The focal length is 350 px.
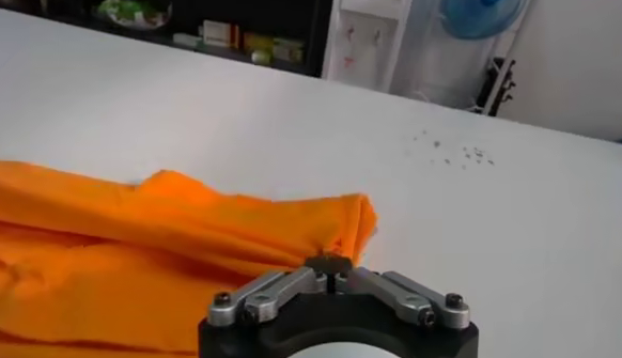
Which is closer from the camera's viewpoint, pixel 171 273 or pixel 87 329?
pixel 87 329

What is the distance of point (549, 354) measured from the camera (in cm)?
23.4

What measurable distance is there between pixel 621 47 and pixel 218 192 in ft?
6.714

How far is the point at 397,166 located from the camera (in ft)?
1.337

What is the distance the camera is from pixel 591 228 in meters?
0.362

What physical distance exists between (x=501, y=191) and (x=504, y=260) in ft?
0.380

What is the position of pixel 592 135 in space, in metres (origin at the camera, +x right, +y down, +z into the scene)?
(1.468, -0.229, 1.814)

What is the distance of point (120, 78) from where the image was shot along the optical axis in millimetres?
498

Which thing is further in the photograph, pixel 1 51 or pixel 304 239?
pixel 1 51

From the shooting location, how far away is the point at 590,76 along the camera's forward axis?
5.464 feet

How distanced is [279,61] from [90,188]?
5.169 ft

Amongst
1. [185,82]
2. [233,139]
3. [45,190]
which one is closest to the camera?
[45,190]

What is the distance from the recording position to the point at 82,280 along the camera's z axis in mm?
225

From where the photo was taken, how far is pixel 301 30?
178.4 centimetres

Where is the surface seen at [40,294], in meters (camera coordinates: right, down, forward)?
(-0.166, 0.071, 0.212)

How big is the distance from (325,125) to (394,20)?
1105mm

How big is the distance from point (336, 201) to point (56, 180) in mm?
232

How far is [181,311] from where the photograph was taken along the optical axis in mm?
219

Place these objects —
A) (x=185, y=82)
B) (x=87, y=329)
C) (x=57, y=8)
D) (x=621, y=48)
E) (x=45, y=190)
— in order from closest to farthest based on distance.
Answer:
(x=87, y=329) < (x=45, y=190) < (x=185, y=82) < (x=621, y=48) < (x=57, y=8)

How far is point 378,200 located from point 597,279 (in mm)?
197

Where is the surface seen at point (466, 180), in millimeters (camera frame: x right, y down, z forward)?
(180, 1, 405)

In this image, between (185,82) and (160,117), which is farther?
(185,82)

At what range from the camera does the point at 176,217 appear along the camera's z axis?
27.4cm
